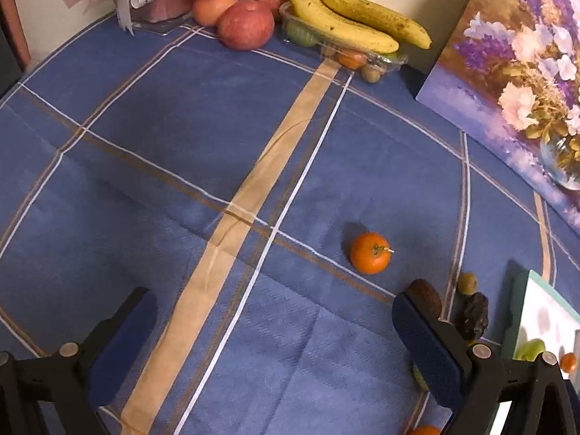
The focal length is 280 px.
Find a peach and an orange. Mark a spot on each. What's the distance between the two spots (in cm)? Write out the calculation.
Peach: at (246, 26), depth ≈ 30.4 cm
Orange: at (371, 253), depth ≈ 21.8 cm
Difference across the image ≈ 28.8 cm
Depth difference = 30.4 − 21.8 = 8.6 cm
Distance = √(difference across the image² + depth difference²) = √(28.8² + 8.6²) = 30.1 cm
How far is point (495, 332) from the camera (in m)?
0.225
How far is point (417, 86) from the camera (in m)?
0.377
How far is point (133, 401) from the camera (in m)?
0.159
